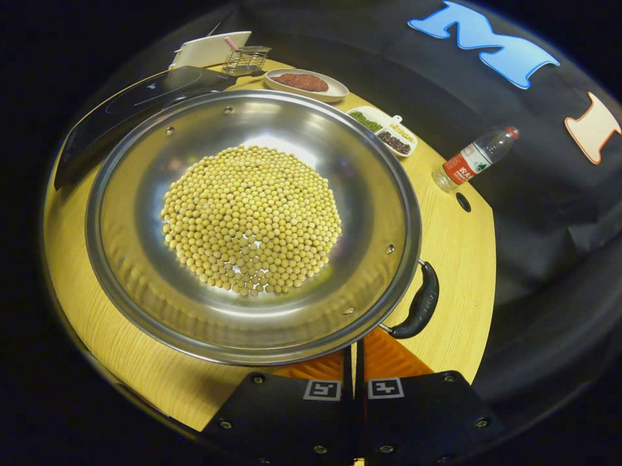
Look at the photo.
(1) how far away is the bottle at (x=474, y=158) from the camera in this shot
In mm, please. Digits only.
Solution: 273
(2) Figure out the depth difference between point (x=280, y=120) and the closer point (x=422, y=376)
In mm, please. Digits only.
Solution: 141
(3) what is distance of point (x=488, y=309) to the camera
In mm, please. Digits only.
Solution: 237
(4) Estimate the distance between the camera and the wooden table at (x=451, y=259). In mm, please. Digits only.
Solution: 263
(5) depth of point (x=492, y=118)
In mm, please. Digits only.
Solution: 282
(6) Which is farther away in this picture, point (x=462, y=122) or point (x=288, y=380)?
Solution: point (x=462, y=122)
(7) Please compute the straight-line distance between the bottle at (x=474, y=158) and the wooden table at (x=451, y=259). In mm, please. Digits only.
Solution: 224
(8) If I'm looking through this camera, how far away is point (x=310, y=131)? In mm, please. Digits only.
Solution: 205
